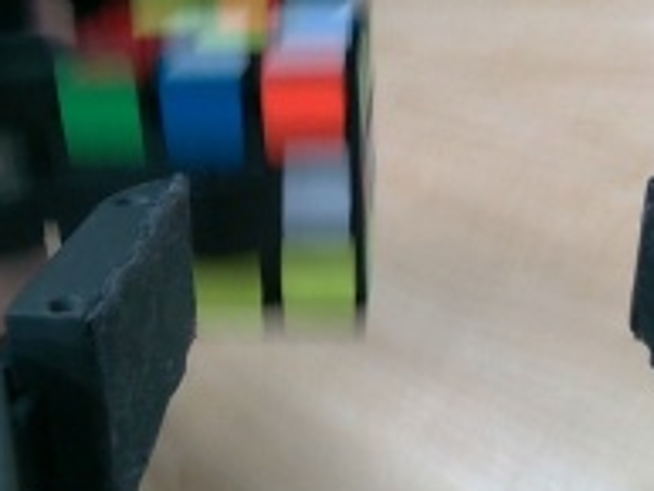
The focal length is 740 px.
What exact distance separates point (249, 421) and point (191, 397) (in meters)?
0.033

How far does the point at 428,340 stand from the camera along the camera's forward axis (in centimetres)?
27.1

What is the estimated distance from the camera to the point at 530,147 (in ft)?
1.109

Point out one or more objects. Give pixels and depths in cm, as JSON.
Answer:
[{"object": "blurred cube", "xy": [218, 116], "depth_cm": 13.3}]

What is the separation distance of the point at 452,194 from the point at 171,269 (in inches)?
10.11

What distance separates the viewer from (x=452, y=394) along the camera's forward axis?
25.0 centimetres

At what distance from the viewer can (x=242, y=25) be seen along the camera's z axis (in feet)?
0.484

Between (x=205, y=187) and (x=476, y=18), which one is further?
(x=476, y=18)

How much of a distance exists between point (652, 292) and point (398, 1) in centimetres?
48.0

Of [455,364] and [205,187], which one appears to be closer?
[205,187]

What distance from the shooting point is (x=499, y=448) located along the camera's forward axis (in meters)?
0.228

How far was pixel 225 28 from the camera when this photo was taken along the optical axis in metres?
0.147

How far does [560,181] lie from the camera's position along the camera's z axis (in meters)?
0.312

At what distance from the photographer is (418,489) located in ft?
0.749

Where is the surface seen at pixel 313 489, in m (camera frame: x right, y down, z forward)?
(-0.004, 0.077, 0.243)

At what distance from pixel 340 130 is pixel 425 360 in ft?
0.491

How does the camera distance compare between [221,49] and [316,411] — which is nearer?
[221,49]

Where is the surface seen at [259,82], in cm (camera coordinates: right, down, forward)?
(-1.2, -2.9, 13.2)
